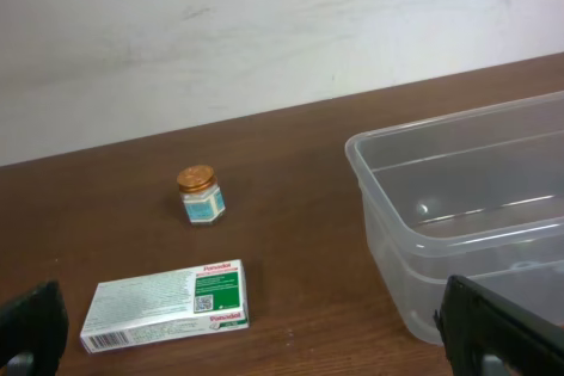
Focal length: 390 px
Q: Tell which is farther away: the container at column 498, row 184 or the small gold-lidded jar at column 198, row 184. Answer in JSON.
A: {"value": "small gold-lidded jar"}
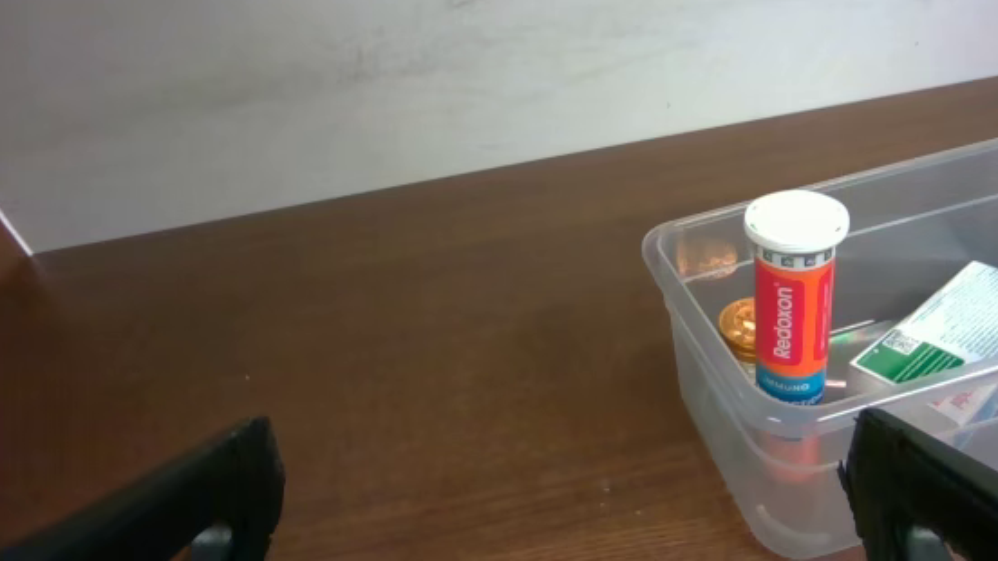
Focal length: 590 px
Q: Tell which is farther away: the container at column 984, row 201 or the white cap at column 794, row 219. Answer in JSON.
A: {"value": "container"}
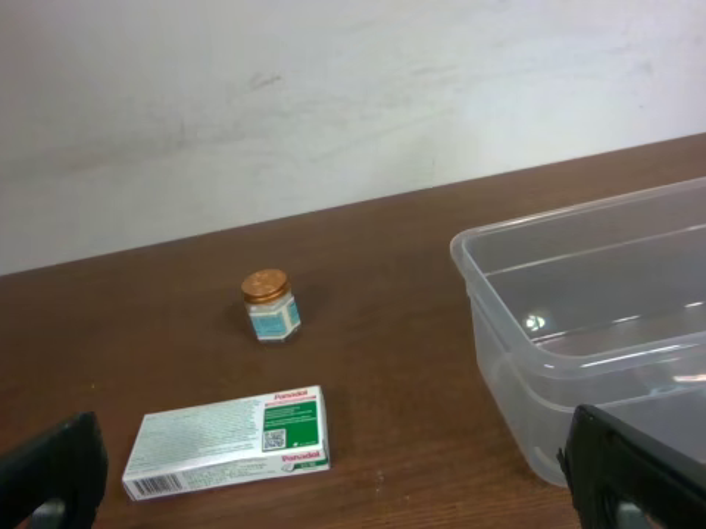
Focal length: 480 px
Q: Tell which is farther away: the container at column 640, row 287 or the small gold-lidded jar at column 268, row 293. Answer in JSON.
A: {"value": "small gold-lidded jar"}
